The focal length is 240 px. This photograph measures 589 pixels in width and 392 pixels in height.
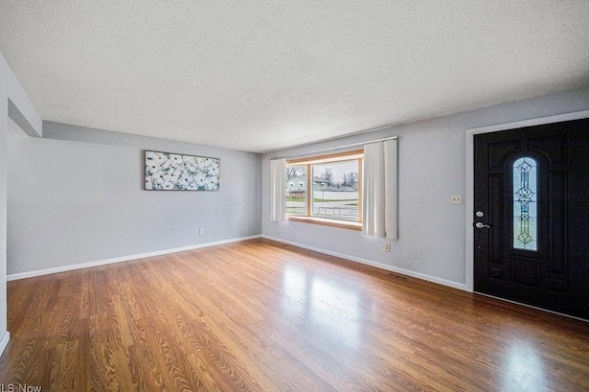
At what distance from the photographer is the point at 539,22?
4.74 ft

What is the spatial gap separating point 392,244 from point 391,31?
3.01m

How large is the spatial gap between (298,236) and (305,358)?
3630 mm

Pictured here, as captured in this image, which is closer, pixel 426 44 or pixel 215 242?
pixel 426 44

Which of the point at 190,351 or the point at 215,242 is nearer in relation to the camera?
the point at 190,351

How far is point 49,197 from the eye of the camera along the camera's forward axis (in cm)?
355

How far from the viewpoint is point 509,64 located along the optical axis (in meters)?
1.92

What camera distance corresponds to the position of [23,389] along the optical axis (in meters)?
1.47

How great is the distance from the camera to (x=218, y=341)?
197cm

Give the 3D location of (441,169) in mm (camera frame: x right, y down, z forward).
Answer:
(1999, -363, 3248)

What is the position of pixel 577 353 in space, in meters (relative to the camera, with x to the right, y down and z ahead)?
(2.17, 1.20, 1.83)

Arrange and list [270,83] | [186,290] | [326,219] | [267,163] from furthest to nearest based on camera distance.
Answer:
[267,163]
[326,219]
[186,290]
[270,83]

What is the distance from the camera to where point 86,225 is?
3846 mm

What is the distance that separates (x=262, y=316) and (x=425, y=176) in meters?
2.81

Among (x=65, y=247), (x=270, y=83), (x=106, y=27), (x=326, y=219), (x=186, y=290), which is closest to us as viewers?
(x=106, y=27)

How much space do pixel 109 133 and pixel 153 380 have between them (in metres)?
3.99

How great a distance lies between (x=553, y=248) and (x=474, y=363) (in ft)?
5.56

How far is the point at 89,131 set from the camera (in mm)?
3861

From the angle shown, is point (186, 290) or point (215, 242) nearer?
point (186, 290)

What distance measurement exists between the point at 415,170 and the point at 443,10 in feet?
8.01

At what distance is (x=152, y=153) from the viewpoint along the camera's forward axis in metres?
4.44

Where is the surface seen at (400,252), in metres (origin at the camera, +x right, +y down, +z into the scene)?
(1.62, 0.86, 3.64)

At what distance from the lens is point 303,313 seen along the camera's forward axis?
2.43m
